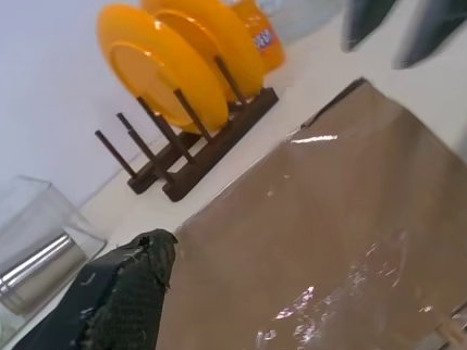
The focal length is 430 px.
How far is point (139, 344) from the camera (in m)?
0.08
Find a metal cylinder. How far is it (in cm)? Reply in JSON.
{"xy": [26, 279], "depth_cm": 44.9}
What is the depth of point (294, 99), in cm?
54.9
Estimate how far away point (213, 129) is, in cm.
54.0
